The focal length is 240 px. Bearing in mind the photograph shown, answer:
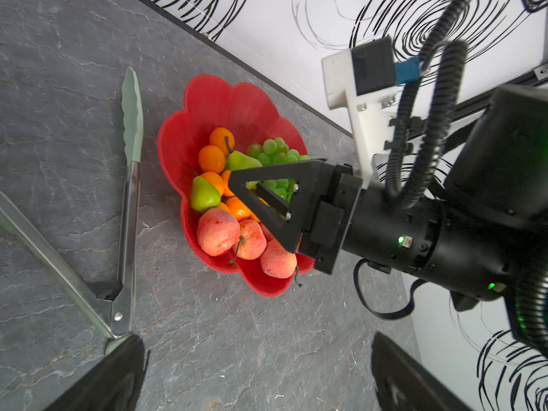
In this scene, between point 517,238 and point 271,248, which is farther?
point 271,248

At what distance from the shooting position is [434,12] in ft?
1.439

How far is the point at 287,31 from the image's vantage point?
42.2 cm

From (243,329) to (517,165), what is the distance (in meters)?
0.272

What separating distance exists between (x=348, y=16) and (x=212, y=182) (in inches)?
14.42

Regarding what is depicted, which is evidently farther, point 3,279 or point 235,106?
point 235,106

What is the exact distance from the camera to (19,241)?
0.543ft

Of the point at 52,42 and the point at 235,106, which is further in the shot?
the point at 235,106

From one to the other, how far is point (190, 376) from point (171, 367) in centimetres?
2.2

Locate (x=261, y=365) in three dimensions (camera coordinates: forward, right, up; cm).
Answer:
(29.3, -1.7, -17.9)

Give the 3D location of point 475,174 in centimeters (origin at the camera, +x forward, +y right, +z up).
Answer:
(14.7, 11.4, 1.6)

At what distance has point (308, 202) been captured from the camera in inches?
6.87

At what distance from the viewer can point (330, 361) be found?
39.0 cm

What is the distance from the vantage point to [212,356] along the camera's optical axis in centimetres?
25.2

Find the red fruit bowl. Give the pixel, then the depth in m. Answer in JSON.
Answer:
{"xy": [221, 97], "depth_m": 0.300}

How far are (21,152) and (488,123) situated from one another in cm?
31.5

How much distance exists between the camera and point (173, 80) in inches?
11.85

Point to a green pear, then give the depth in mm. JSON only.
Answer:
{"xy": [204, 193], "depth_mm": 239}

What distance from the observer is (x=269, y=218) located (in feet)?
0.639
